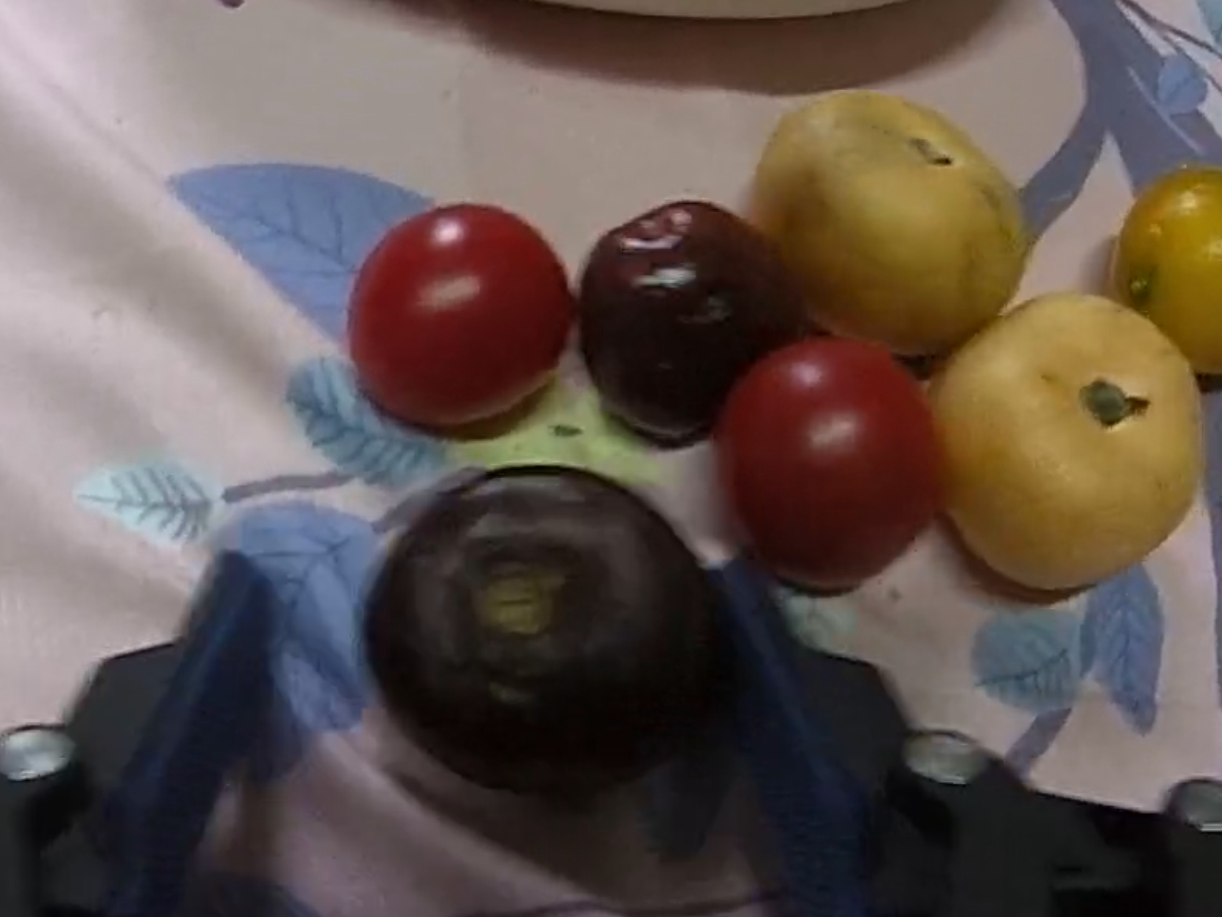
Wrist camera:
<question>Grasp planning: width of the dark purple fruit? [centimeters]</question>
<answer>about 3.8 centimetres</answer>
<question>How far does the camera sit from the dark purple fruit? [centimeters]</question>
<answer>about 9.7 centimetres</answer>
